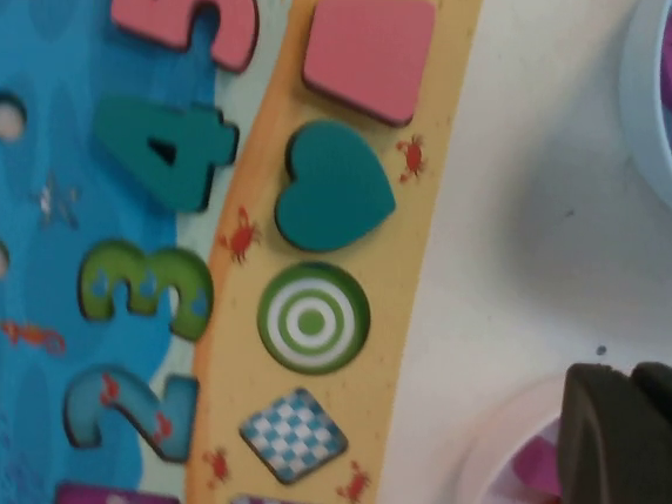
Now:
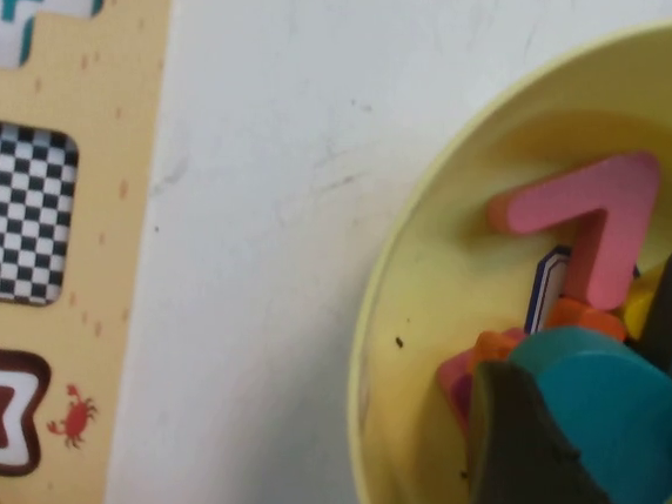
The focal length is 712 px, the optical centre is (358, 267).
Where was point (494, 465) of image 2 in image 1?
on the gripper
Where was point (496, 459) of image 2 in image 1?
on the gripper
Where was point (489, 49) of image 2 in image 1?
out of view
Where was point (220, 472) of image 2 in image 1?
out of view
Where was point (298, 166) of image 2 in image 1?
out of view
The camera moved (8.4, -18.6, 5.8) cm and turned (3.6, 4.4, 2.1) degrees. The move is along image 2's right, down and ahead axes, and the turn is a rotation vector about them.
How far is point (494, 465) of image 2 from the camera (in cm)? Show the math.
In image 1: it moves with the camera, so can't triangulate
Estimated depth ≈ 8.0 cm
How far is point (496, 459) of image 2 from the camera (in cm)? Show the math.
In image 1: it moves with the camera, so can't triangulate
Estimated depth ≈ 8.1 cm
